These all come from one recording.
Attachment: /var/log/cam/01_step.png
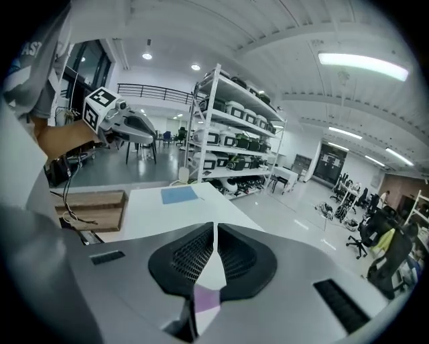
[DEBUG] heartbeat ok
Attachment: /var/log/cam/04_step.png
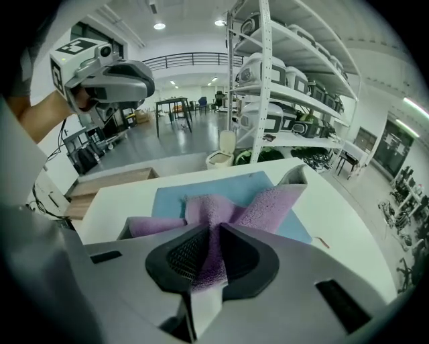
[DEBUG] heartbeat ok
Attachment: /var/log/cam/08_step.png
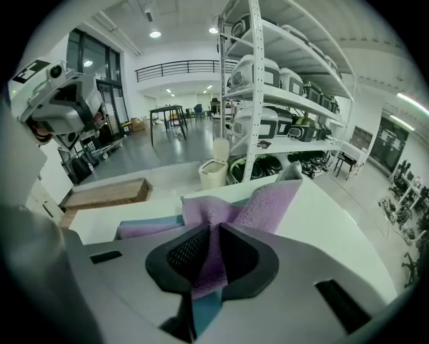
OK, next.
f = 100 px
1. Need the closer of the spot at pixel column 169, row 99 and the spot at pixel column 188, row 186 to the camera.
spot at pixel column 188, row 186
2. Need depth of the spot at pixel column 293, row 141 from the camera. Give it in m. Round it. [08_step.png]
0.8
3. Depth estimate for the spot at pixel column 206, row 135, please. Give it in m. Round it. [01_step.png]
1.1
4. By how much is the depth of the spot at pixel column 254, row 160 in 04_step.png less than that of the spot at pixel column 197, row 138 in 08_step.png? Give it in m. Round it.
1.4
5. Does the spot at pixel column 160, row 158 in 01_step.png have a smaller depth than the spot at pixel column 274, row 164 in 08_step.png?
No
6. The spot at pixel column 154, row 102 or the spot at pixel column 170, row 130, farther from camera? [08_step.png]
spot at pixel column 154, row 102
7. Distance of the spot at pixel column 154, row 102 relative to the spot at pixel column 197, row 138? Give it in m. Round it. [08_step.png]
4.8
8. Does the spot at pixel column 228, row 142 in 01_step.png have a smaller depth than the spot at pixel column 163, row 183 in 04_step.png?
No
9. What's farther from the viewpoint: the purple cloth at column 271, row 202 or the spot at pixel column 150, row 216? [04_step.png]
spot at pixel column 150, row 216
